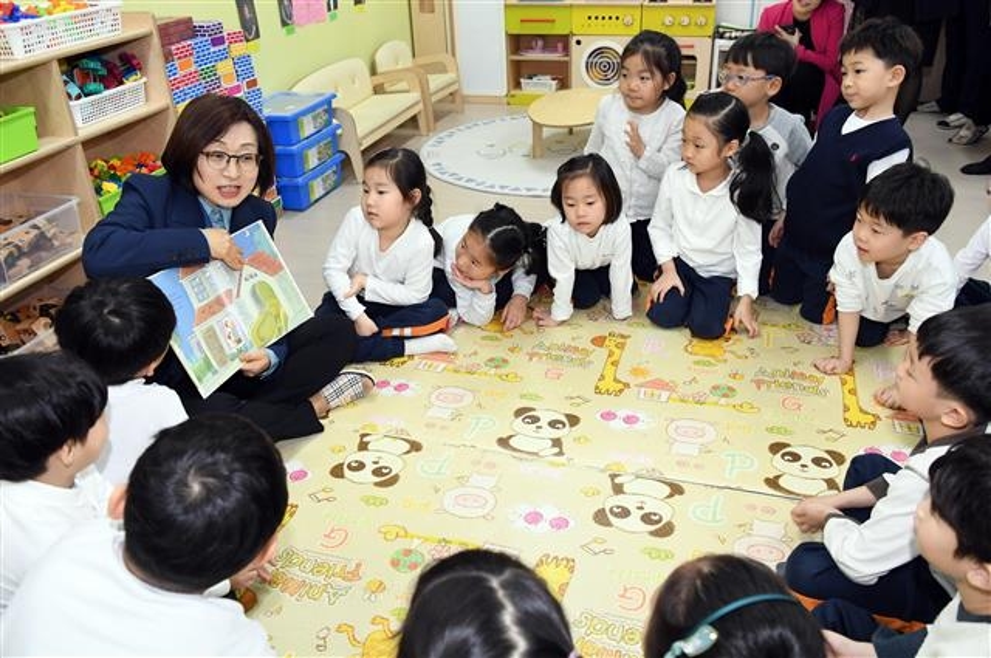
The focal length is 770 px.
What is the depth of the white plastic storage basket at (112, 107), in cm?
248.8
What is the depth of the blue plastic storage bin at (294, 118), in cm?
352.9
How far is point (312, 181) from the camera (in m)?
3.592
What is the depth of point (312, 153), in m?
3.553
